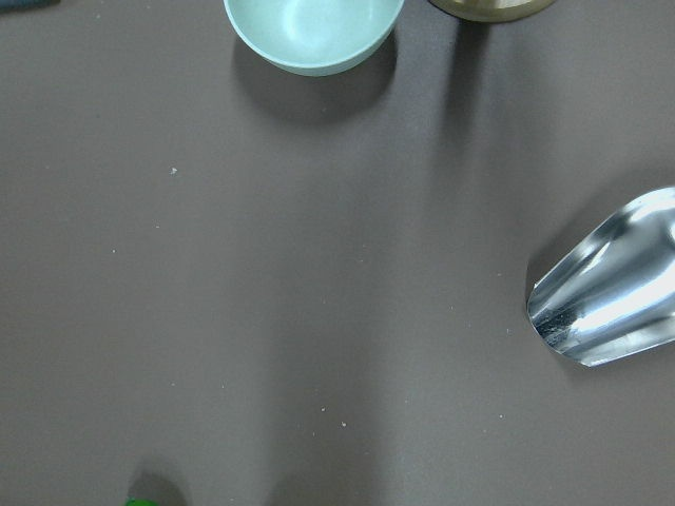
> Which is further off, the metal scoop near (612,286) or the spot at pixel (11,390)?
the spot at pixel (11,390)
